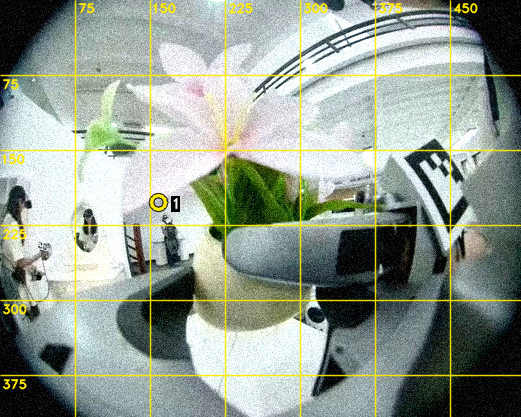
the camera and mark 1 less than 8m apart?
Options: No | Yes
Yes
